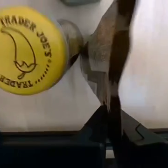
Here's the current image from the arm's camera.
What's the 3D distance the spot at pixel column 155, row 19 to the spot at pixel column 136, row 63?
0.053 metres
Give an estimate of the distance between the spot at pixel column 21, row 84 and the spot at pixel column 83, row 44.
0.106 metres
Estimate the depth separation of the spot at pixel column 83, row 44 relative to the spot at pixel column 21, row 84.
0.089 metres
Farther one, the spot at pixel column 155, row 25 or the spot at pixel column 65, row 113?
the spot at pixel column 65, row 113
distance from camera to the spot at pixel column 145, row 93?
0.195 metres
